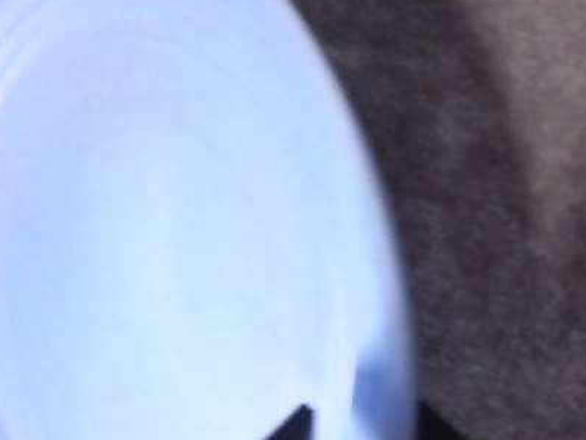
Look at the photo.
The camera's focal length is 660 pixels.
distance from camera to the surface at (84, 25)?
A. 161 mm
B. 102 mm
A
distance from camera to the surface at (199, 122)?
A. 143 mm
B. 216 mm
A
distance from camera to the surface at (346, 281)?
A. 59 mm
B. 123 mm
B
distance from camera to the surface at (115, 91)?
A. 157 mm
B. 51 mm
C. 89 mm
A
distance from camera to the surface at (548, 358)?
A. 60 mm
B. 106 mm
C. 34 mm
B
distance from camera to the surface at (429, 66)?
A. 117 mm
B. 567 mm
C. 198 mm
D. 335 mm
A
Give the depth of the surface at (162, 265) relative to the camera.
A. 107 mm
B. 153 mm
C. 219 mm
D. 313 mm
B
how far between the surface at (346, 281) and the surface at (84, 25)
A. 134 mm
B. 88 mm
B
